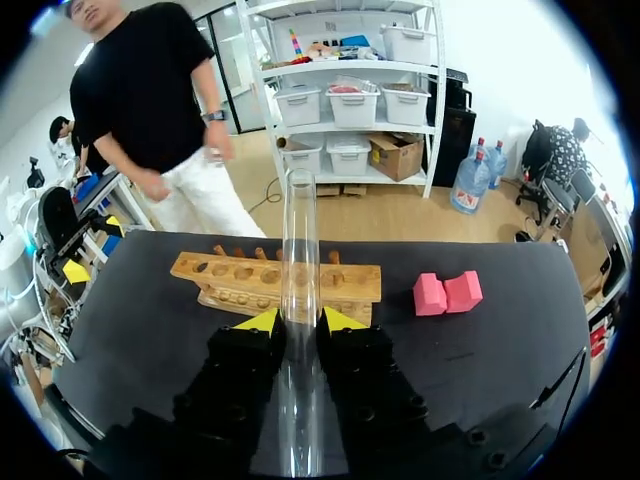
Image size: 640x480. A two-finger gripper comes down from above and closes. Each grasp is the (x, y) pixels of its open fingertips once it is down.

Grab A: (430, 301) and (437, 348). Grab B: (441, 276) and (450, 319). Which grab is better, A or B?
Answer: B

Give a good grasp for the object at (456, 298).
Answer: [[440, 277], [448, 319]]

